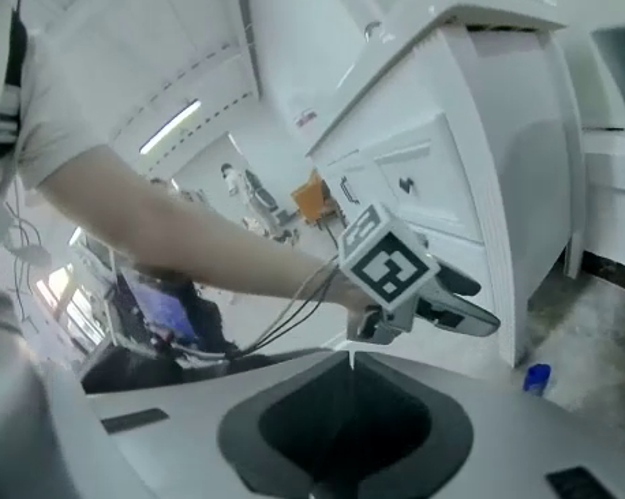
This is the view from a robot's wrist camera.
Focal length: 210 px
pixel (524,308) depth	28.9cm
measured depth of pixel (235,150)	446.5cm
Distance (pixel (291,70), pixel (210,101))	270.6cm
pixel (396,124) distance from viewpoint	30.5cm
